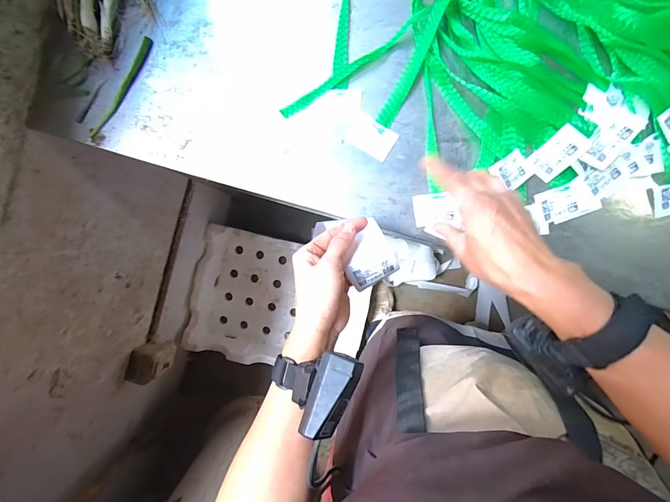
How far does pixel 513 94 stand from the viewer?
381 millimetres

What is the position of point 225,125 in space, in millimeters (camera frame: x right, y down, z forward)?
(-142, -162, 425)

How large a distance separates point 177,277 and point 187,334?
246 mm

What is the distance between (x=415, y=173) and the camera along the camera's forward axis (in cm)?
42.2

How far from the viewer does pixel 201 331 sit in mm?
1199

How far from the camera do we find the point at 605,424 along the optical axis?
312 mm

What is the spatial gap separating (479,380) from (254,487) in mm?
239

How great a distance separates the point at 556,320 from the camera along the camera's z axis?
0.253 metres

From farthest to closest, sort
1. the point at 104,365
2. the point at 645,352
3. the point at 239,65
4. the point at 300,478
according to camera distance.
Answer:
the point at 104,365 → the point at 239,65 → the point at 300,478 → the point at 645,352

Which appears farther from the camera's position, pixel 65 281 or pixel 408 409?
pixel 65 281

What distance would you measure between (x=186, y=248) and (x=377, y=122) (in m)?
0.820

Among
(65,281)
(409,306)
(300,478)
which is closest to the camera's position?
(300,478)

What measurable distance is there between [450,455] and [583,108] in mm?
428

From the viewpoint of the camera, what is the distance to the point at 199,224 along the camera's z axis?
106.9cm

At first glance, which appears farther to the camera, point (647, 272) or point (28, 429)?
point (28, 429)

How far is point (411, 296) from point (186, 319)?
82.1cm

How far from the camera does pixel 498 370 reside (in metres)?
0.371

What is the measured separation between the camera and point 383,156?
0.421 meters

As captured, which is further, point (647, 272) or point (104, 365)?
point (104, 365)

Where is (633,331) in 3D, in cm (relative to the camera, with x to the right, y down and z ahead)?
(20.9, 5.6, 23.0)

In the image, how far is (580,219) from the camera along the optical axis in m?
0.418

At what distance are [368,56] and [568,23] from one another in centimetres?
25.1

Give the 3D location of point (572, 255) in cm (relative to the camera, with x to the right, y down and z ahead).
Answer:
(30.5, 0.5, 42.4)
